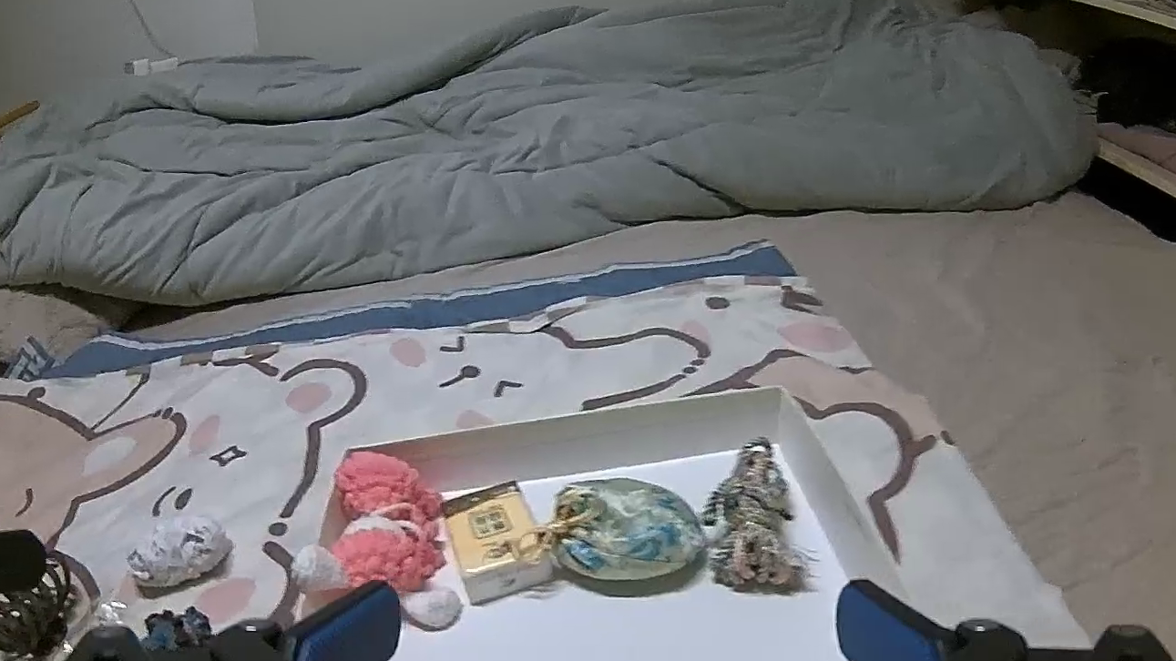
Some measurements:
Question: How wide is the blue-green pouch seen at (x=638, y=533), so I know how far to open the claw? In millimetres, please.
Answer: 91

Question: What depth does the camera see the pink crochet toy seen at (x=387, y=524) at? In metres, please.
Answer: 0.387

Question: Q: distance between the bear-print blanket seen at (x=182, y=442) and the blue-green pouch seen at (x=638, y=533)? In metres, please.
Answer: 0.429

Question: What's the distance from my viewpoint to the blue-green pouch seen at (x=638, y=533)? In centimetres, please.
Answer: 37.5

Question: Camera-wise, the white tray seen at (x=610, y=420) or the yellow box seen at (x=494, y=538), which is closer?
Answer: yellow box

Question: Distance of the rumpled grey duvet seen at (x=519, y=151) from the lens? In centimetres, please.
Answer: 80.8

